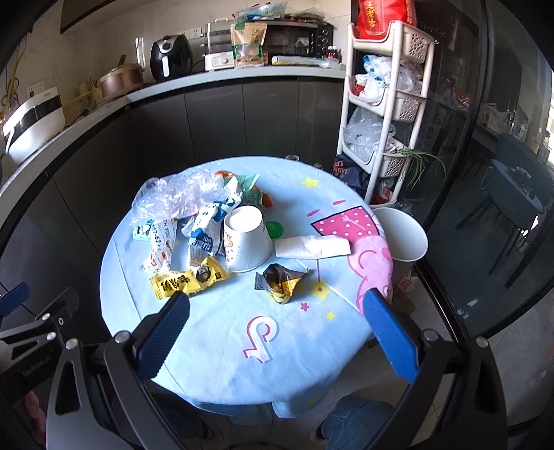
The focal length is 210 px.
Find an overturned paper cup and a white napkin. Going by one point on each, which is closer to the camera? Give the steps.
Overturned paper cup: at (246, 239), depth: about 27.6 cm
White napkin: at (313, 246), depth: about 33.4 cm
Depths: 27.6 < 33.4
Closer to the camera: overturned paper cup
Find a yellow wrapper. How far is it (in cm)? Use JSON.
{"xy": [189, 277], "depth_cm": 27.3}
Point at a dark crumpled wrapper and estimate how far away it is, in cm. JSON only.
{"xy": [280, 281], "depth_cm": 26.9}
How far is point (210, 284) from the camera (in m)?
0.29
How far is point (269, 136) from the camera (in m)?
1.15
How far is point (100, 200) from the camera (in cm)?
59.1
